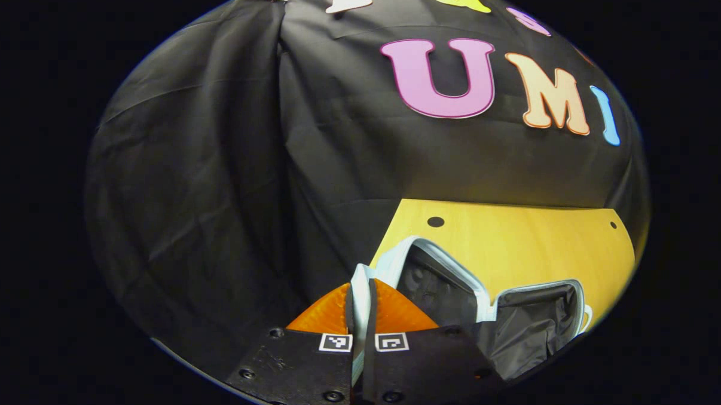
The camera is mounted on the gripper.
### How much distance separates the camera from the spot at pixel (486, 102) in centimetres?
36.4

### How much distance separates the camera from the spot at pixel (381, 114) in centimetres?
52.4

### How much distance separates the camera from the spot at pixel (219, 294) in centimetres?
35.3

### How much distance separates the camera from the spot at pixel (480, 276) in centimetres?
34.0

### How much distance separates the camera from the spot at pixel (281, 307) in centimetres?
55.1

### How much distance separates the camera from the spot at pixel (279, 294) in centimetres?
55.8

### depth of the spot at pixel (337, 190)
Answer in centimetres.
72.1

